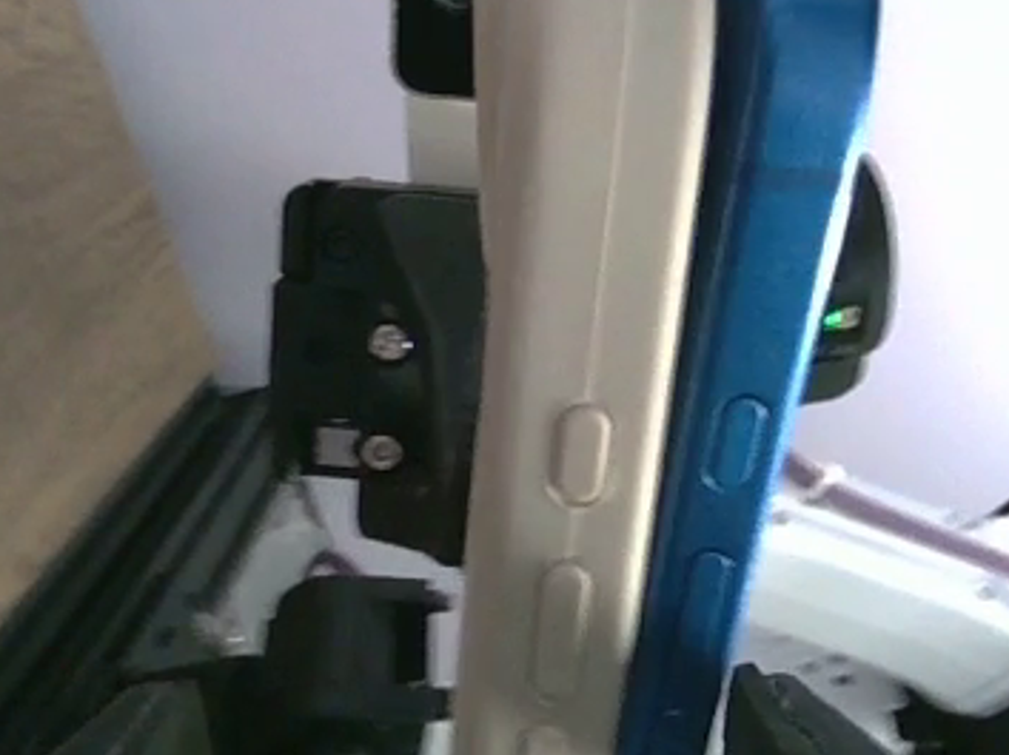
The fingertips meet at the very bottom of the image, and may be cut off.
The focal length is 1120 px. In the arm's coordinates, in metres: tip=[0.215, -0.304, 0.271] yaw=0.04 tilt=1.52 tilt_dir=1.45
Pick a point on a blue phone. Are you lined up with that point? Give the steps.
Blue phone: at (776, 215)
Spot straight below the gripper: left of the picture
Gap right in the picture ≈ -0.040 m, ignoring height (the point only appears right of the landing spot because of the viewpoint)
Gap up in the picture ≈ 0.003 m
Picture right, in the arm's axes = (cos(yaw), sin(yaw)) = (cos(0.04), sin(0.04)) = (0.999, 0.040)
Picture up, in the arm's axes = (-sin(yaw), cos(yaw)) = (-0.040, 0.999)
Move = gap right · picture right + gap up · picture up = -0.040 · (0.999, 0.040) + 0.003 · (-0.040, 0.999) = (-0.040, 0.001) m
New position = tip + move = (0.215, -0.304) + (-0.040, 0.001) = (0.175, -0.303) m
Distance to move = √((-0.040)² + 0.001²) = 0.040 m
Lined up (within 0.02 m)? 0.040 ≥ 0.02, so no
